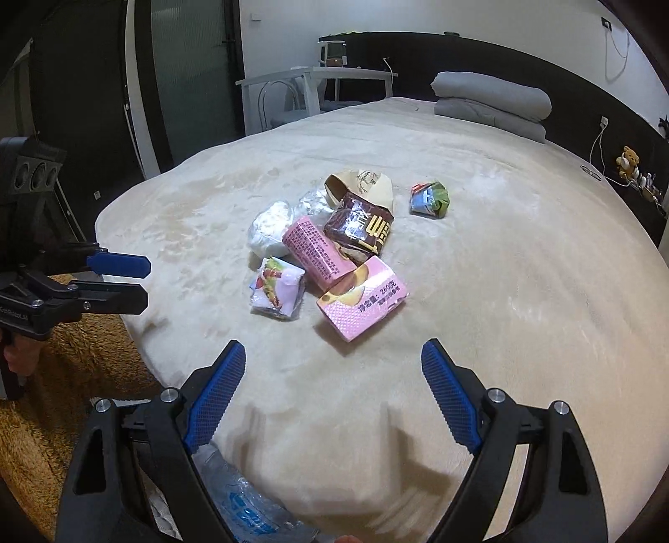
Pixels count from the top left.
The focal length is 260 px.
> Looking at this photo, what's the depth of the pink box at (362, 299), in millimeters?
It's about 185 mm away.
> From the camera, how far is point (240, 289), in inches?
Maybe 9.5 in.
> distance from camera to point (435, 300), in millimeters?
Estimated at 201 mm.
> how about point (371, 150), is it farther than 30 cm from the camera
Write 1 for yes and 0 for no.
1
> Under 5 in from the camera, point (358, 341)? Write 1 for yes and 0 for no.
0
